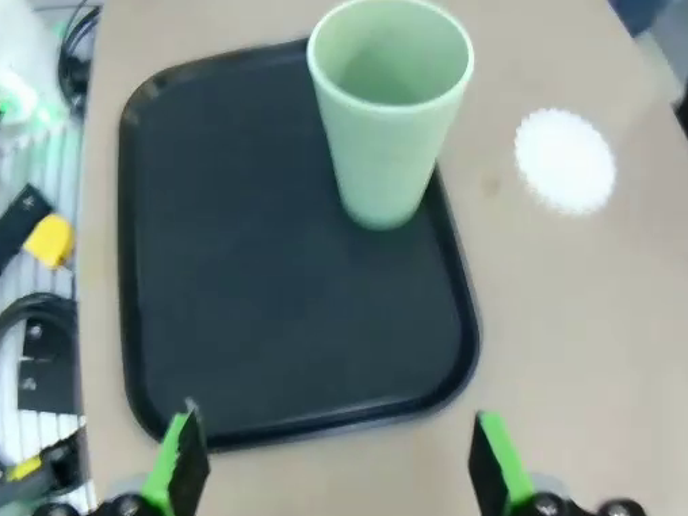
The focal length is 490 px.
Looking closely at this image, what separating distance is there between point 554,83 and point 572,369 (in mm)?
268

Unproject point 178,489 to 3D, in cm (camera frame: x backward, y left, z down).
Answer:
(-10.5, 4.0, 5.6)

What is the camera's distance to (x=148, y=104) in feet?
1.396

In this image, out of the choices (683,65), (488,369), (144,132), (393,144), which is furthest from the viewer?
(683,65)

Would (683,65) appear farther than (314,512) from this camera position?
Yes

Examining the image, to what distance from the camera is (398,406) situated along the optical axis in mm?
331

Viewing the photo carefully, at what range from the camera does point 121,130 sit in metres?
0.406

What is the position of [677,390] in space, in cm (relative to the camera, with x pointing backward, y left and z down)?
(-33.0, -27.8, 10.5)

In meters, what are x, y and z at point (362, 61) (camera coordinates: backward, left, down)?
(-0.303, -0.012, -0.128)

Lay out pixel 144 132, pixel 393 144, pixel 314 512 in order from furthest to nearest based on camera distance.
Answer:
pixel 144 132, pixel 314 512, pixel 393 144

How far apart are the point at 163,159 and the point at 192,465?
0.342 m

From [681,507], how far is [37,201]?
0.775 meters

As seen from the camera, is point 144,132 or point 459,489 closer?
point 459,489

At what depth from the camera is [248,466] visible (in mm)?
322

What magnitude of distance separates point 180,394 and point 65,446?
22.1cm

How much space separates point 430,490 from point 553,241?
0.216 metres

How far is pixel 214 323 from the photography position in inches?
14.05

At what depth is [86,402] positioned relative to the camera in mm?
338

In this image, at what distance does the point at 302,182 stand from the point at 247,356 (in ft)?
0.479

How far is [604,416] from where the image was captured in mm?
327

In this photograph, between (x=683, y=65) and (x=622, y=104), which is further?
(x=683, y=65)

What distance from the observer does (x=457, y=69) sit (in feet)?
0.841

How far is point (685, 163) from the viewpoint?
0.399 metres
